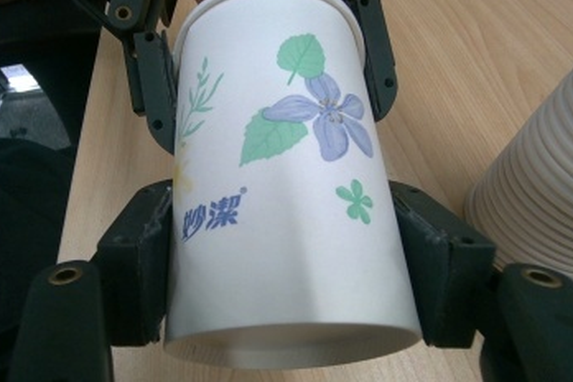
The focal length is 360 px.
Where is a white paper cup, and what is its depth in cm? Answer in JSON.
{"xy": [290, 293], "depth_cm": 6.3}
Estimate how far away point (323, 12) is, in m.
0.09
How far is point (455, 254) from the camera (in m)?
0.07
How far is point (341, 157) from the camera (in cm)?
7.5
